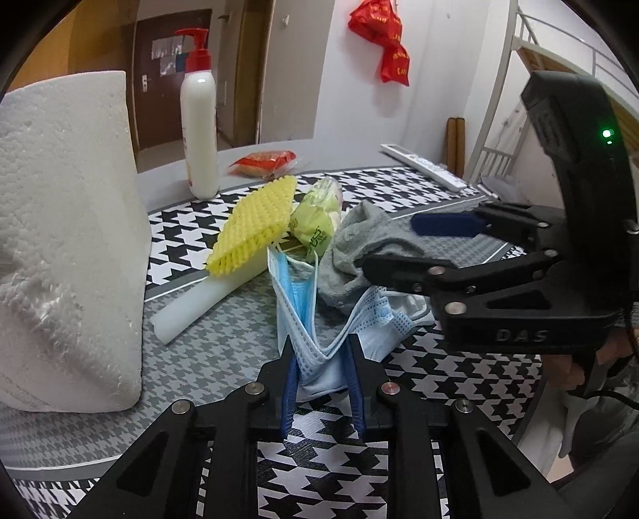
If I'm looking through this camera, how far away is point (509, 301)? Approx. 7.3 centimetres.
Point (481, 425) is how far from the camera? Approx. 5.3 centimetres.
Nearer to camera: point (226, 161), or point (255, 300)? Point (255, 300).
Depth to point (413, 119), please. Approx. 144.9 centimetres.
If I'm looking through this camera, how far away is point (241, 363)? Approx. 13.3 centimetres.
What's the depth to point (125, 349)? Approx. 9.8 centimetres.
